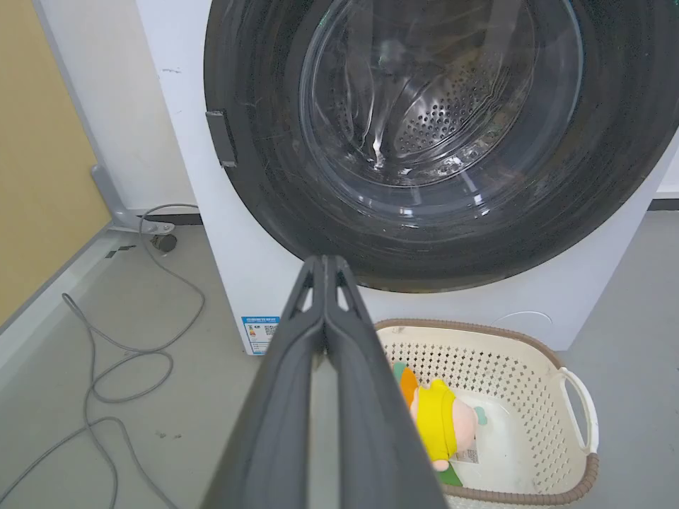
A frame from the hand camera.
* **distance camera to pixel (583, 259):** 515 mm
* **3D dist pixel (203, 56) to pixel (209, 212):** 205 mm
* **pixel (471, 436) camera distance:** 514 mm
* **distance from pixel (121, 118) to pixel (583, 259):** 1125 mm
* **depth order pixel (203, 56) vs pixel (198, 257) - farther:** Pixel (198, 257)
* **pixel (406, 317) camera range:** 599 mm
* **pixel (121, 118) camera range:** 928 mm
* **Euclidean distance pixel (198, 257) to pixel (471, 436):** 829 mm
